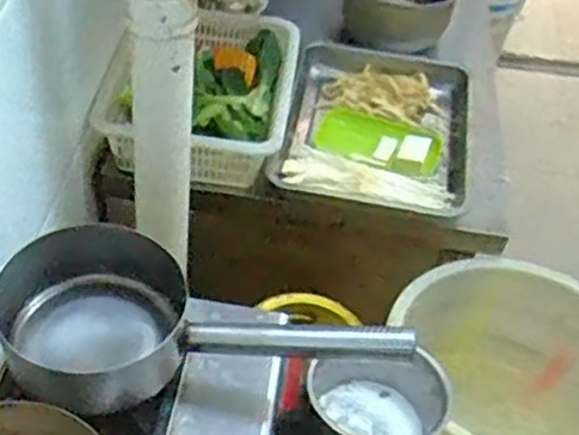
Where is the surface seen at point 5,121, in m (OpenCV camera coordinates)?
(-0.367, -0.125, 1.025)

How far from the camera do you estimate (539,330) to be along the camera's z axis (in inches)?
49.08

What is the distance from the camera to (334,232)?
1237 mm

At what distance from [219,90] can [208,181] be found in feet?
0.655

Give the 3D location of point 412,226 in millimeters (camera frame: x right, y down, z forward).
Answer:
(175, 16, 1204)

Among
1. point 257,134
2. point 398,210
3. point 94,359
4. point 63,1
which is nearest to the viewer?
point 94,359

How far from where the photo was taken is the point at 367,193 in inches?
47.27

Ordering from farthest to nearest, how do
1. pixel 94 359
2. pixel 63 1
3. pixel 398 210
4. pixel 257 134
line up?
1. pixel 257 134
2. pixel 398 210
3. pixel 63 1
4. pixel 94 359

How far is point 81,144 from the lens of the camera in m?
1.127

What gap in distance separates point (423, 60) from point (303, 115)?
0.247m

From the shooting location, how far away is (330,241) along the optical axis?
125.5 cm

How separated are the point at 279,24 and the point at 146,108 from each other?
1.368ft

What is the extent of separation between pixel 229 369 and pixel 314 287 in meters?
0.520

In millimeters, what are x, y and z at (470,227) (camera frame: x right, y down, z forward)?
(256, 18, 1200)

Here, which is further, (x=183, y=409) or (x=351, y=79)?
(x=351, y=79)

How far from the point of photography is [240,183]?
1182 millimetres

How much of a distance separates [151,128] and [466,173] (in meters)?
0.467

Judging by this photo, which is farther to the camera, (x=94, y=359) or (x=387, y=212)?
(x=387, y=212)

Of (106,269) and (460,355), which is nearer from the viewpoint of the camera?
(106,269)

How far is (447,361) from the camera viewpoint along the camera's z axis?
4.167 feet

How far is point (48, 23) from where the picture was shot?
101.6 cm

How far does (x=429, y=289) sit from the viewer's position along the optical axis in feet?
4.045

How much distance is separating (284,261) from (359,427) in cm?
40.9
